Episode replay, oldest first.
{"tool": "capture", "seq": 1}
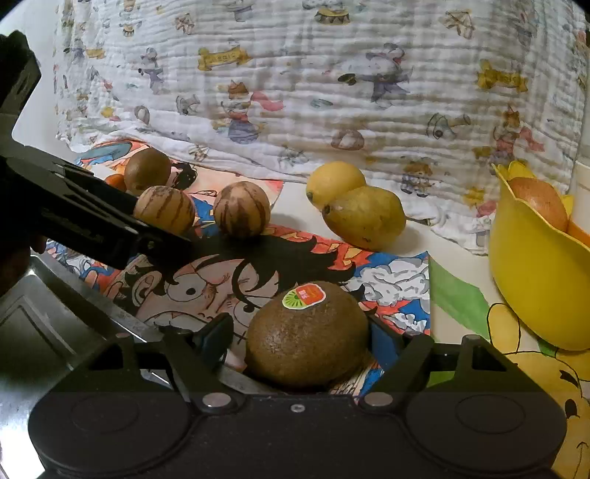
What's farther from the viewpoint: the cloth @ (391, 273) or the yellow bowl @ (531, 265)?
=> cloth
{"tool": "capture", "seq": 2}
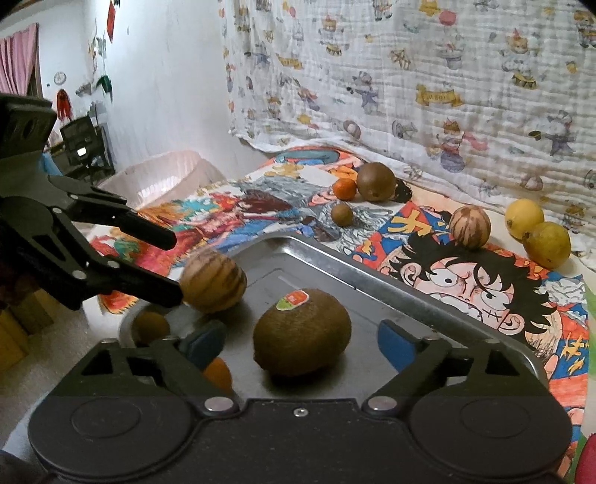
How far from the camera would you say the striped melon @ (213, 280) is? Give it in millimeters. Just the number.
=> 203
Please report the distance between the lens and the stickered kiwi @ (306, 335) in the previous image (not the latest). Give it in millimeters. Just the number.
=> 125
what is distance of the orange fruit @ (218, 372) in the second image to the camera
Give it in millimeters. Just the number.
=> 152
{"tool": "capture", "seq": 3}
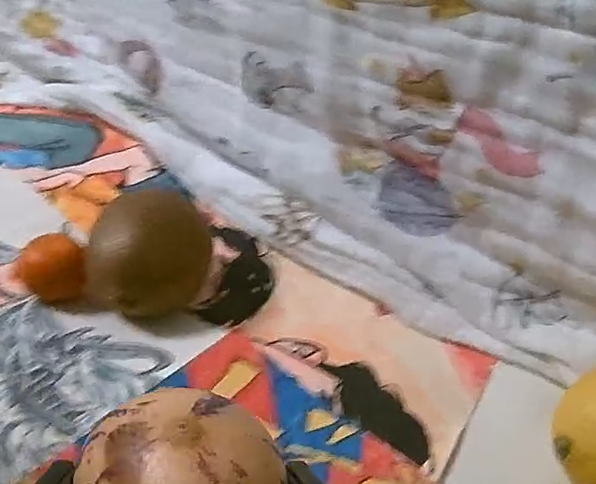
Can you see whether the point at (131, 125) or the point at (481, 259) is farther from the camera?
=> point at (131, 125)
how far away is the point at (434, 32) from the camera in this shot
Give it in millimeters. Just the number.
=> 267
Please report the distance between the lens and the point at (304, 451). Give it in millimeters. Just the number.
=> 234
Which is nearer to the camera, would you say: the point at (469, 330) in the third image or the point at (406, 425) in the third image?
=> point at (406, 425) in the third image
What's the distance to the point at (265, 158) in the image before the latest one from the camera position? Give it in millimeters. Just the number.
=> 712
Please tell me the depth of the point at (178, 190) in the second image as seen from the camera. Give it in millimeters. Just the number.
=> 733
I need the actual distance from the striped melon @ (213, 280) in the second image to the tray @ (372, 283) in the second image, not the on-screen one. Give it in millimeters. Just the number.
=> 133
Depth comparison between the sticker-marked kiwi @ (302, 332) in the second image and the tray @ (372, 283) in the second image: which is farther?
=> tray
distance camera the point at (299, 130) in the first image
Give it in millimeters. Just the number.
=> 290
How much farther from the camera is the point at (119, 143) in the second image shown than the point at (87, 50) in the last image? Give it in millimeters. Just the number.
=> 1744
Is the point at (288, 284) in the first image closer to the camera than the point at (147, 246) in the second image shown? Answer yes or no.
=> yes
